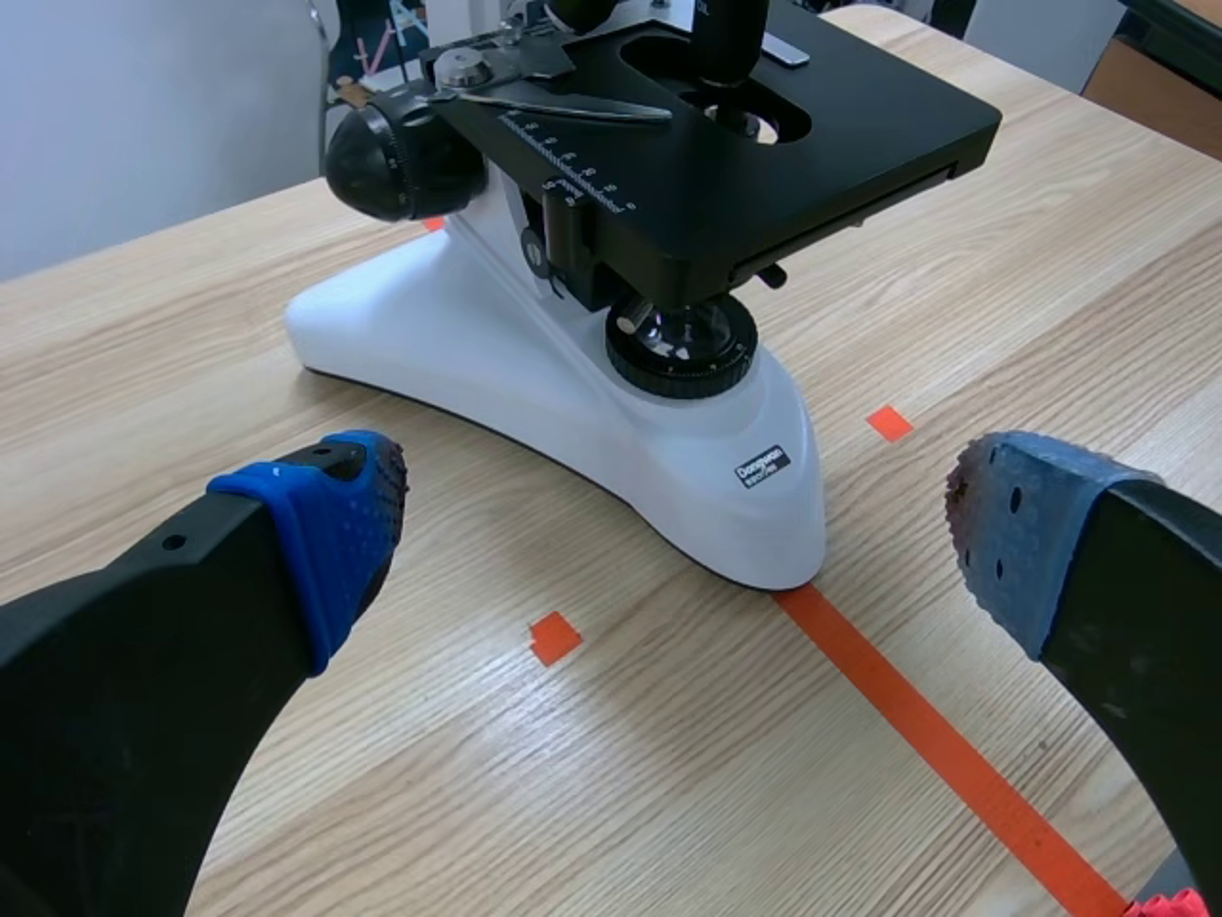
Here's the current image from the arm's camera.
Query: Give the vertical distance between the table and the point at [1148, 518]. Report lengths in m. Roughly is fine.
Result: Its height is 0.24 m.
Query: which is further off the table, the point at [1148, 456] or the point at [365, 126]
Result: It's the point at [365, 126].
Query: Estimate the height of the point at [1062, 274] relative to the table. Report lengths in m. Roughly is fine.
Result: Its height is 0.00 m.
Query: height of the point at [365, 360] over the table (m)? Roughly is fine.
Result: Its height is 0.03 m.
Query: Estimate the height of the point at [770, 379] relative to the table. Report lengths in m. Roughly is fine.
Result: Its height is 0.07 m.
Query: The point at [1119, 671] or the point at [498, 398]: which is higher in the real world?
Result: The point at [1119, 671] is higher.
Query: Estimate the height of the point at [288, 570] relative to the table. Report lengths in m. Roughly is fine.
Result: It's 0.22 m up.
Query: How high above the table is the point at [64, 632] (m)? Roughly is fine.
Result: It's 0.24 m up.
